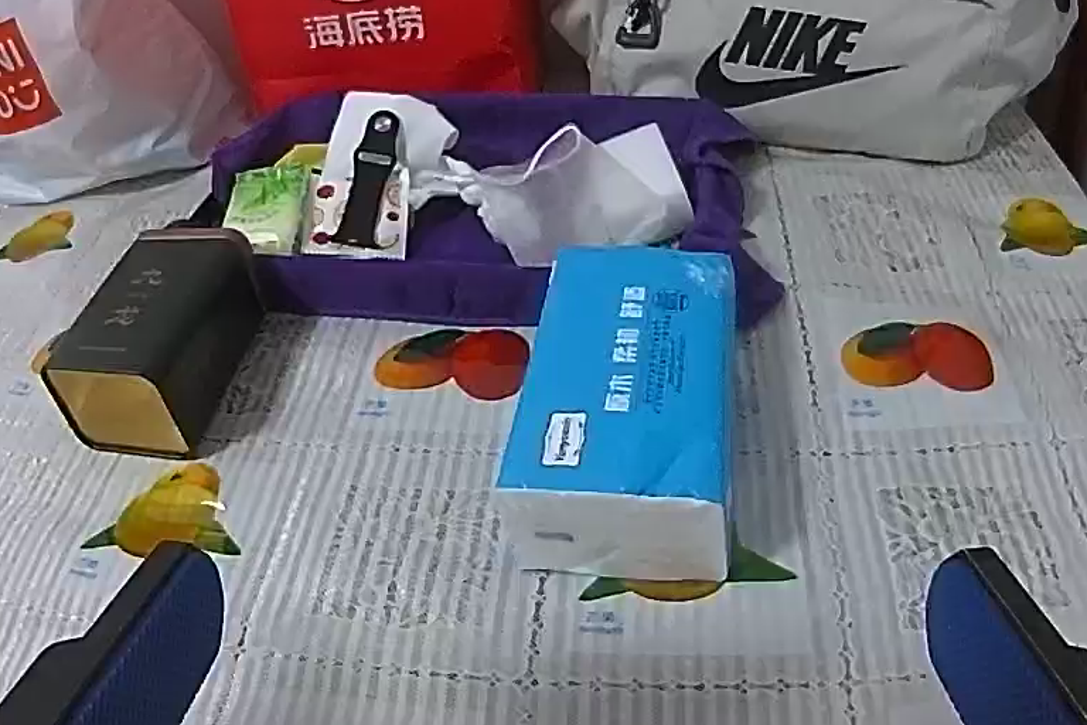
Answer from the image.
Query: Could you tell me the width of the blue pack @ <616, 458> (centimetres)?
Result: 8.7
Query: Which object, the white plastic bag @ <74, 81> or the blue pack @ <616, 458>, has more distance to the camera?
Result: white plastic bag
